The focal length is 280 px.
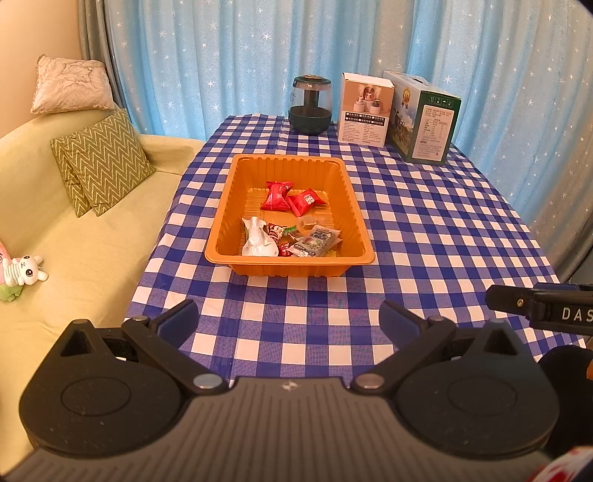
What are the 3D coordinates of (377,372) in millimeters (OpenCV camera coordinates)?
(23, 35, 63)

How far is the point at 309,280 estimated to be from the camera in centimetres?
39.5

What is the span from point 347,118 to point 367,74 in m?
0.344

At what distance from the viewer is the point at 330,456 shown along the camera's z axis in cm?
3.8

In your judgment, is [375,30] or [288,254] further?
[375,30]

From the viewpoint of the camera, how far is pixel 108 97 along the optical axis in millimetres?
1011

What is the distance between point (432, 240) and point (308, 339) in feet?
0.990

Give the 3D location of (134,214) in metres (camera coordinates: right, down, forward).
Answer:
(-0.622, -0.082, 0.991)

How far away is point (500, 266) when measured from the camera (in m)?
0.417

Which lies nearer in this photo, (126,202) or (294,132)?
(294,132)

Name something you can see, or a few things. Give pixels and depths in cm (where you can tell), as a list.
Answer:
- plush toy (22, 273)
- white wrapper (258, 239): 40.3 cm
- grey printed packet (315, 241): 40.2 cm
- white box (365, 109): 66.6 cm
- green box (424, 119): 58.7 cm
- dark jar (310, 106): 71.8 cm

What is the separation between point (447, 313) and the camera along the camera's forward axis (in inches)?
13.85

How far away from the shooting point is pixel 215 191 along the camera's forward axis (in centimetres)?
54.1

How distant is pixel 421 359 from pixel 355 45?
108.1 cm

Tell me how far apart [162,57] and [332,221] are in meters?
1.150

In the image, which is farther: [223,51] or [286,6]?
[223,51]

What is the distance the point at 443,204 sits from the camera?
547 mm

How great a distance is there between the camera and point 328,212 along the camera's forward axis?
1.666ft
